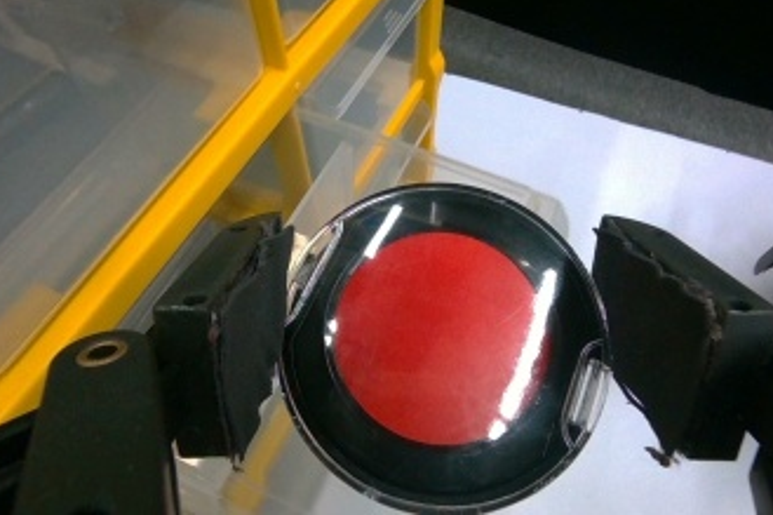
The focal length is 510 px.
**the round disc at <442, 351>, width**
The real width of the round disc at <442, 351> is roughly 3.0 cm.

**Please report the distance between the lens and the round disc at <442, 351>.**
In camera coordinates, the round disc at <442, 351> has a depth of 8.0 cm.

